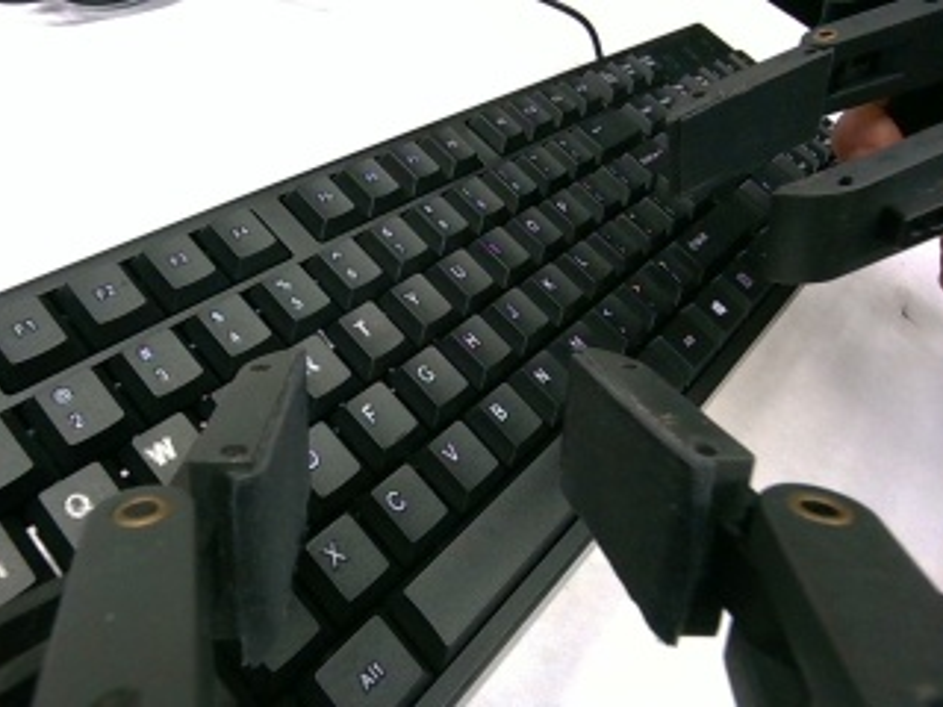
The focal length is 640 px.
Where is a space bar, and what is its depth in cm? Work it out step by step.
Position in the image: (470, 578)
Endpoints: (469, 526), (521, 578)
Span in pixels = √((521 − 469)² + (578 − 526)²) = 74 px
Physical span ≈ 1.6 cm
Distance from the camera = focal length × physical span ÷ span in pixels = 640 × 1.6 ÷ 74 = 13.8 cm
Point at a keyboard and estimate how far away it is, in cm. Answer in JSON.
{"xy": [493, 245], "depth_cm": 19.4}
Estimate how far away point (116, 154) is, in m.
0.200
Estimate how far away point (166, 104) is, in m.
0.219
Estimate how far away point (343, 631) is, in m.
0.126
